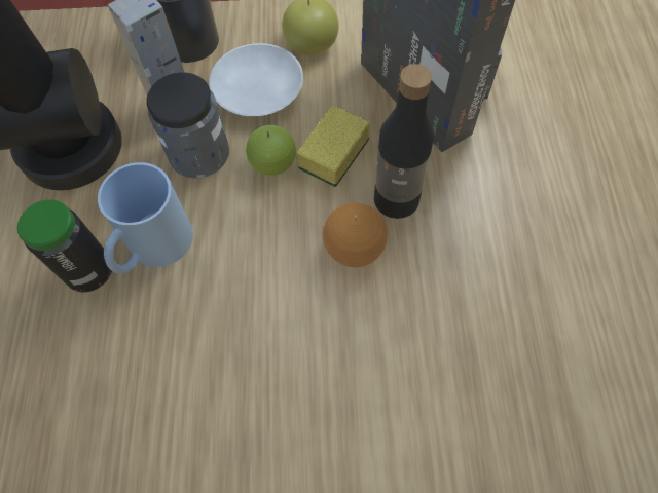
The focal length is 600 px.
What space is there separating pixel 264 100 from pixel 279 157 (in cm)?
14.0

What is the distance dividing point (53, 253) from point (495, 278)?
50.5 centimetres

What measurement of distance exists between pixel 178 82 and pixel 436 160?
348 millimetres

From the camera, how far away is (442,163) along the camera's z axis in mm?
807

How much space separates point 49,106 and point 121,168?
116 mm

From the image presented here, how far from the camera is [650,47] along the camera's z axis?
890 millimetres

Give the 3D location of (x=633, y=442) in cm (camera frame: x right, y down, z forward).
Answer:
(32.8, 21.1, 64.4)

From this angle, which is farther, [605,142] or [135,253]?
[605,142]

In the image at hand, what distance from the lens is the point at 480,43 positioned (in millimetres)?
648

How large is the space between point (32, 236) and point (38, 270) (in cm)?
14.3

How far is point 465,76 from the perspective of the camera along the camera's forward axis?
0.686m

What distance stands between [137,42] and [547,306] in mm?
575

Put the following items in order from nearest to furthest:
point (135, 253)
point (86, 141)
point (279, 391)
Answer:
point (279, 391) < point (135, 253) < point (86, 141)

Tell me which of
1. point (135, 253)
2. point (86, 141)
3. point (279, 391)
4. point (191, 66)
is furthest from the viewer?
point (191, 66)

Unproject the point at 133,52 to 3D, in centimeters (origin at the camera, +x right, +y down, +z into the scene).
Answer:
(-23.8, -23.6, 72.7)

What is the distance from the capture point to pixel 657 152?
0.808 metres

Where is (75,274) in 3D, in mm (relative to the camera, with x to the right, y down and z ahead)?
(-290, 32, 684)

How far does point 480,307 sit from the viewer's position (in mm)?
715

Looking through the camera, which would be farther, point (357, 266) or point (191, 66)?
point (191, 66)

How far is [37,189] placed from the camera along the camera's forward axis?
0.802m

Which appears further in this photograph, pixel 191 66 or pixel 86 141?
pixel 191 66

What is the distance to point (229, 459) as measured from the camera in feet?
2.114

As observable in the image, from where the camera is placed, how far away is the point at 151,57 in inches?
28.52
